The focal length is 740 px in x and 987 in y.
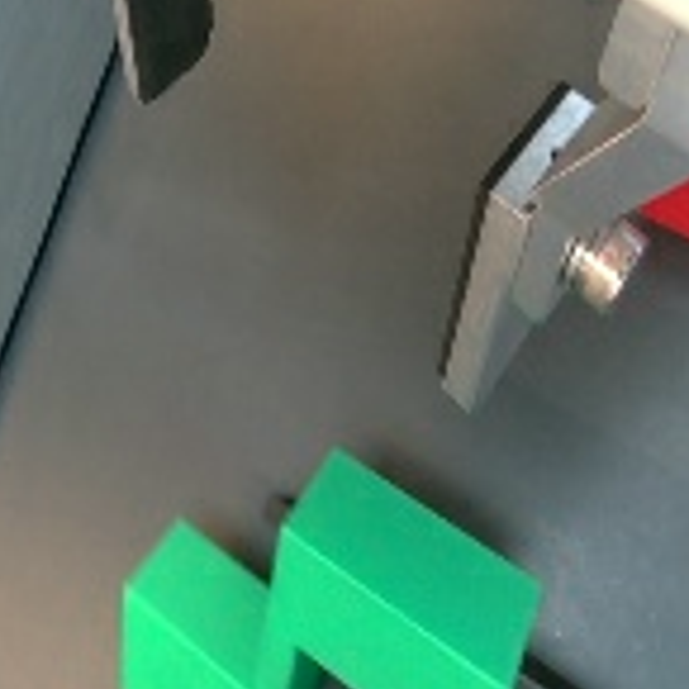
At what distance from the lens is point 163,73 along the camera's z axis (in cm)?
15.9

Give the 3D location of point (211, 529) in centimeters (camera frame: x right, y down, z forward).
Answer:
(-5.3, 5.5, 28.8)

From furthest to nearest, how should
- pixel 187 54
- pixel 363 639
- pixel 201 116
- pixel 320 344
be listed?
1. pixel 201 116
2. pixel 320 344
3. pixel 363 639
4. pixel 187 54

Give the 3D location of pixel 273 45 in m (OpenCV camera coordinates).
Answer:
(-0.030, -0.094, 0.310)

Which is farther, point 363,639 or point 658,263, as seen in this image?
point 658,263

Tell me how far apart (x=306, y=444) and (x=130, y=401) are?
7.7 centimetres

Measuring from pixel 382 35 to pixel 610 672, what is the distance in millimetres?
194

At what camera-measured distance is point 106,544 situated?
0.975 feet

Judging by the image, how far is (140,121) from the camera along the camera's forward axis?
1.047ft

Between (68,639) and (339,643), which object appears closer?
(339,643)

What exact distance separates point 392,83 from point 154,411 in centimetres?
13.8

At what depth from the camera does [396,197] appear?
290 mm

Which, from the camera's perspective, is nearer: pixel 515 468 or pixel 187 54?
pixel 187 54

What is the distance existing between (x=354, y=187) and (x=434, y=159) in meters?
0.032

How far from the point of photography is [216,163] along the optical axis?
308 millimetres

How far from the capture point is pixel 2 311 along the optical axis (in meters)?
0.310

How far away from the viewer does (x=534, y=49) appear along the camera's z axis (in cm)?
28.5

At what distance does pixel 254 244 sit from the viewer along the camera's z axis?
300 millimetres

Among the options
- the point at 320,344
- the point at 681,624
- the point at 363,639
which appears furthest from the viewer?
the point at 320,344

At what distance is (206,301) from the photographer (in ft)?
0.988

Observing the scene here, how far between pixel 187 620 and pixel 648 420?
0.161m

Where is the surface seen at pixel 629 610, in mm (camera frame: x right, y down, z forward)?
(93, 66, 254)

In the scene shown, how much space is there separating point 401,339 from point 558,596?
8.6 centimetres
